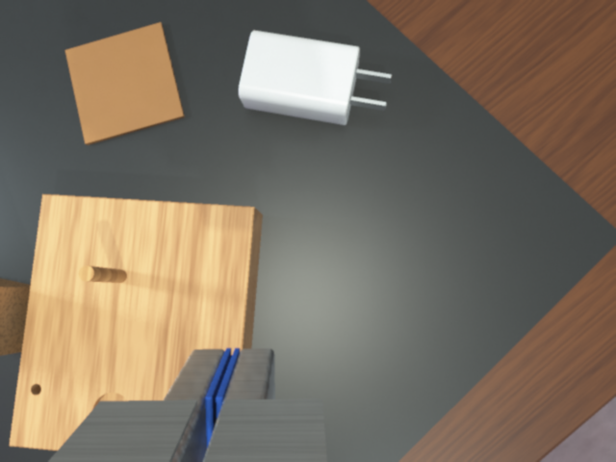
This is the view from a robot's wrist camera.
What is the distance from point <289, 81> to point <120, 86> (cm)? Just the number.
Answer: 8.5
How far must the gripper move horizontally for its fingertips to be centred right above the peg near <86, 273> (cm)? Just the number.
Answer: 7.1
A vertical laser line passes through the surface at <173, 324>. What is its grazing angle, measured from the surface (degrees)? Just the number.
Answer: 90
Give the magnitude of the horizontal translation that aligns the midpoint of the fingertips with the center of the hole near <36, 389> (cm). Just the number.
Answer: 10.0
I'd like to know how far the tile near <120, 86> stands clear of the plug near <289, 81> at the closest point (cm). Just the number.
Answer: 3.0
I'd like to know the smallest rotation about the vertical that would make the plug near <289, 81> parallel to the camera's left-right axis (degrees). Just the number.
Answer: 11
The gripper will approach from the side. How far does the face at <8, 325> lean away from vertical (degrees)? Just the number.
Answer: 0
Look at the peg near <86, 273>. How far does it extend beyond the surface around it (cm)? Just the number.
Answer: 2.9
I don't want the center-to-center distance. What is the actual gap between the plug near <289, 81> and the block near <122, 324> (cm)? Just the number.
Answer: 4.7
